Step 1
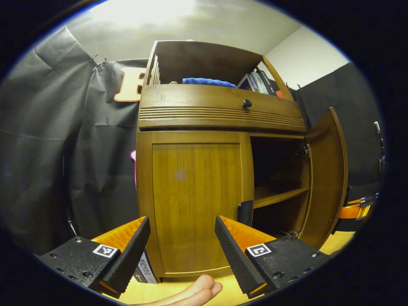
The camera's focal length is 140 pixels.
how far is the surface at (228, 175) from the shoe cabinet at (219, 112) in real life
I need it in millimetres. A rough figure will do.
about 165 mm
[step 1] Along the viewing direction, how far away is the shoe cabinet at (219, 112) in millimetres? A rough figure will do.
about 308 mm
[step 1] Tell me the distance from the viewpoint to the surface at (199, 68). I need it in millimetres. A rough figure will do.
about 620 mm
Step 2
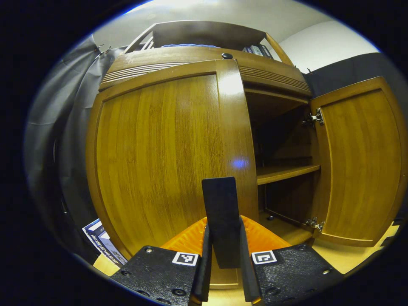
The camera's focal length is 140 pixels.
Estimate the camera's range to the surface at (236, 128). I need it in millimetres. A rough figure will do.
about 146 mm
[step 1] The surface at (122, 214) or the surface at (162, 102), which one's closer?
the surface at (162, 102)
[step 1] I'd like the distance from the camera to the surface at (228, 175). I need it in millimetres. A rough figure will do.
about 290 mm
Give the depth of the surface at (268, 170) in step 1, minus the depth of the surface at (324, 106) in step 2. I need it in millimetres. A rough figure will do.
373 mm
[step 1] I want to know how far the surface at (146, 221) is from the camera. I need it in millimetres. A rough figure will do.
about 125 mm
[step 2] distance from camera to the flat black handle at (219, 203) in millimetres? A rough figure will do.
about 106 mm
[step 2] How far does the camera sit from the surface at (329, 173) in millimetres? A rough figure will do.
about 220 mm
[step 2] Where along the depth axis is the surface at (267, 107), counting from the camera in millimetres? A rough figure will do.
about 319 mm
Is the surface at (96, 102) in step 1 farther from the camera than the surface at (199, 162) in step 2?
yes
